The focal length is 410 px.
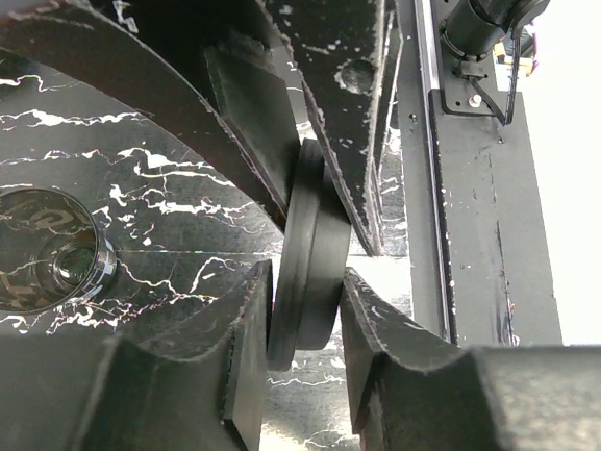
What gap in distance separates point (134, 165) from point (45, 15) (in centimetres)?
35.6

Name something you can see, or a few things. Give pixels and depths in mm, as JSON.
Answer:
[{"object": "cup", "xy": [44, 252], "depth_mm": 365}]

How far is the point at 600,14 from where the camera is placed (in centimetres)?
53.1

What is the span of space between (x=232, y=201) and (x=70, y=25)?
1.108 ft

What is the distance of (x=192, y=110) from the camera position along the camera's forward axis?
95mm

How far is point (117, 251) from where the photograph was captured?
1.234 ft

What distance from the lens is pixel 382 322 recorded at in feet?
0.297

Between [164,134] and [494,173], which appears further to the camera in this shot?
[494,173]

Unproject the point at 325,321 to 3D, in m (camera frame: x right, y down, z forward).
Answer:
(0.008, 0.031, 0.132)

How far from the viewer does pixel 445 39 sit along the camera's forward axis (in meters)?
0.466

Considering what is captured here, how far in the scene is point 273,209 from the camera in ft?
0.417

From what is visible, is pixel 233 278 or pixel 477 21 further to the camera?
pixel 477 21

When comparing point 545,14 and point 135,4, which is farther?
point 545,14

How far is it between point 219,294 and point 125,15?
0.328m

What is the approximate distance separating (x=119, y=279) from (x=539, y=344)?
0.418 metres

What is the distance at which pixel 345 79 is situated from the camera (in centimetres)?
8.5

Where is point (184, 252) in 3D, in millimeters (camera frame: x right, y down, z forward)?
(-108, 25, 384)

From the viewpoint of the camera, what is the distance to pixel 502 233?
0.432 meters
